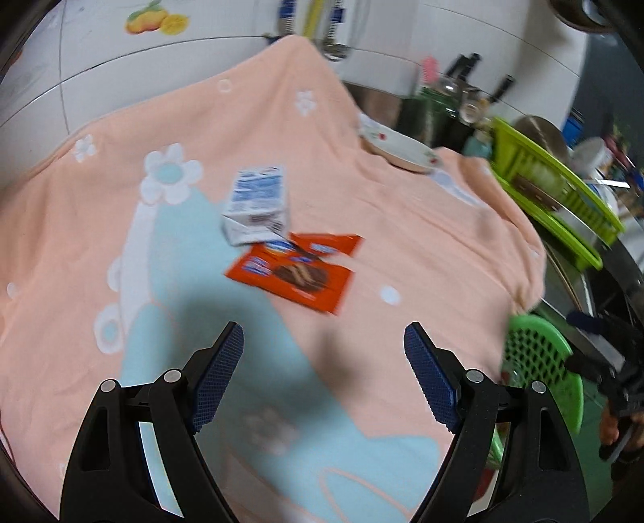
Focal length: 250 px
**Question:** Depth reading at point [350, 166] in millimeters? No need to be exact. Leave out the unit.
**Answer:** 398

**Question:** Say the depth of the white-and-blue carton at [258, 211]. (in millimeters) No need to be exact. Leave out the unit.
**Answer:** 229

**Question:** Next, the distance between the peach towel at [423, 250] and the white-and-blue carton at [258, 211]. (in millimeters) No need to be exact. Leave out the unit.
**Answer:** 198

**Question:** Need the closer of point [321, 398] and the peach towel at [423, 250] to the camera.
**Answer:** point [321, 398]

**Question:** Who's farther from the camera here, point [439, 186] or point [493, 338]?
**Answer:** point [439, 186]

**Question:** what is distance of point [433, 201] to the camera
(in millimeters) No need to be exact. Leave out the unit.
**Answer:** 376

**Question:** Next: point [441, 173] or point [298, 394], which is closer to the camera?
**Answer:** point [298, 394]

